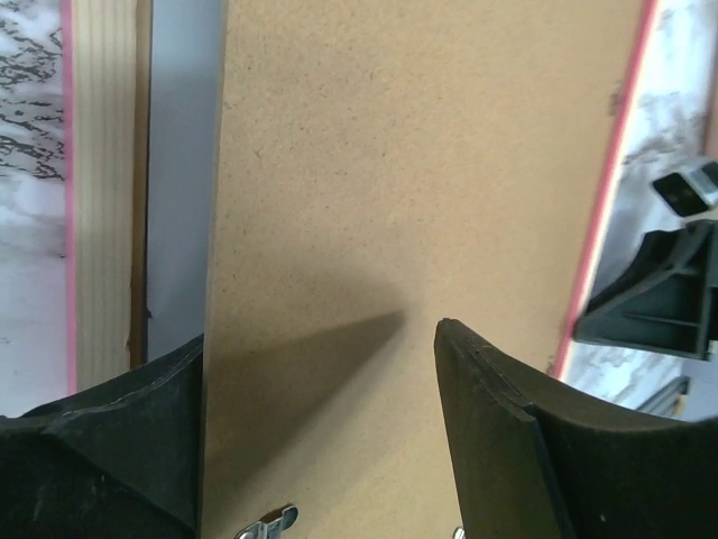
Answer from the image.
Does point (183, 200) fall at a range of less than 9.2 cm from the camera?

No.

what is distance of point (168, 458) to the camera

8.7 cm.

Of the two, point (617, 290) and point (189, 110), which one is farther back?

Point (617, 290).

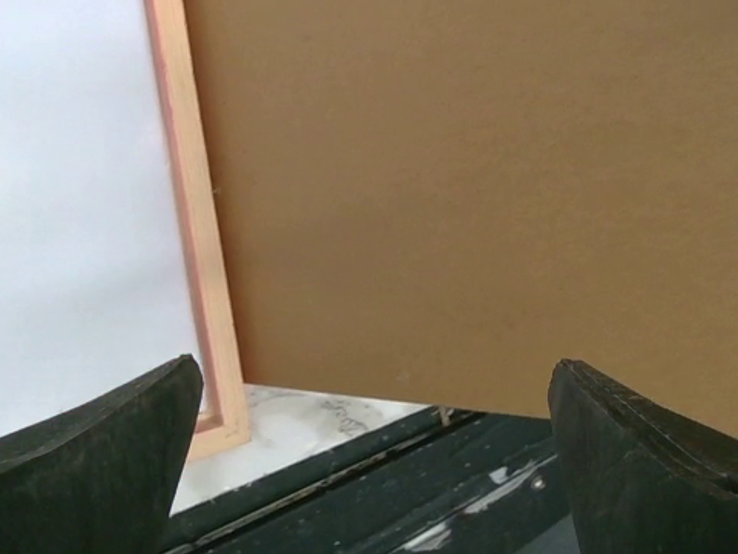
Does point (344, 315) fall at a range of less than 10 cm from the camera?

No.

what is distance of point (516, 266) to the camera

21.5 cm.

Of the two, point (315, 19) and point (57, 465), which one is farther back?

Point (315, 19).

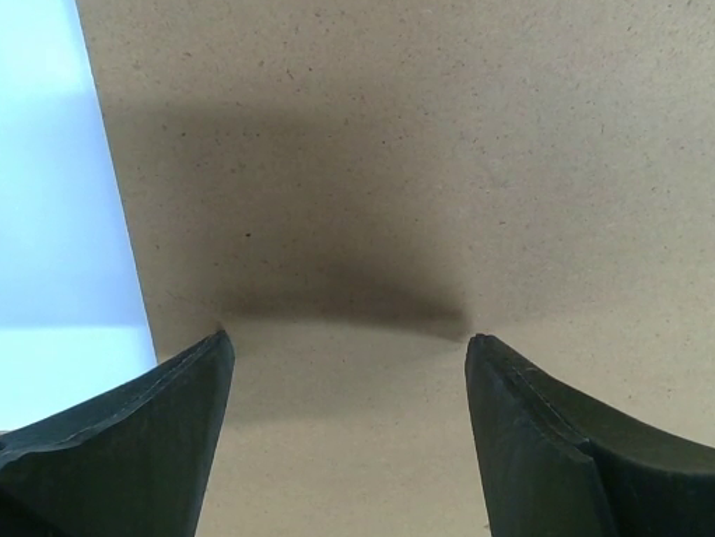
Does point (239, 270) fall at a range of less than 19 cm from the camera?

Yes.

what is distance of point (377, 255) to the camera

14.4 cm.

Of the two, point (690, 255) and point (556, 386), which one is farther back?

Point (690, 255).

